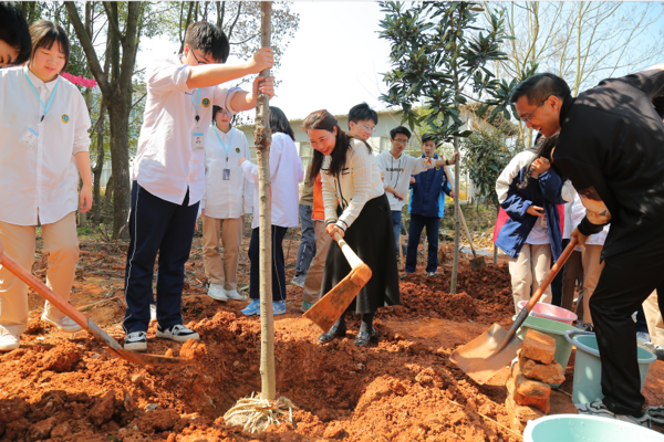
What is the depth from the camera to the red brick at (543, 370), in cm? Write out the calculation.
Edge pixels: (519, 369), (563, 372)
True size parallel to the image plane ~ 24.0 cm
Apparent size = sqrt((563 - 519)**2 + (372 - 369)**2) = 44 px
Focal length ~ 420 px
Depth = focal length * true size / apparent size = 420 * 24.0 / 44 = 229.1 cm
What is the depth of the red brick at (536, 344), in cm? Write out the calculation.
Edge pixels: (523, 341), (554, 352)
True size parallel to the image plane ~ 18.9 cm
Apparent size = sqrt((554 - 523)**2 + (352 - 341)**2) = 33 px
Depth = focal length * true size / apparent size = 420 * 18.9 / 33 = 240.5 cm
